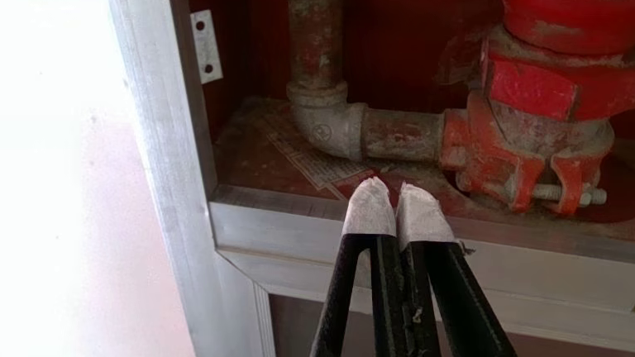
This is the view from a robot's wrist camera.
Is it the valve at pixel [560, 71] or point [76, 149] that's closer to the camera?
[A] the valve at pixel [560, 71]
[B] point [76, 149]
A
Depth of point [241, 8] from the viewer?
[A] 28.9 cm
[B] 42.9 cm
B
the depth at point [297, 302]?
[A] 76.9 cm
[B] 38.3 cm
B
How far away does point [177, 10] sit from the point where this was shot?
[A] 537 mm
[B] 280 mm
B
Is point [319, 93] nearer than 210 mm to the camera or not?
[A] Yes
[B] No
B
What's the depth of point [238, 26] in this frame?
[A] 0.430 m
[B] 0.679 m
A
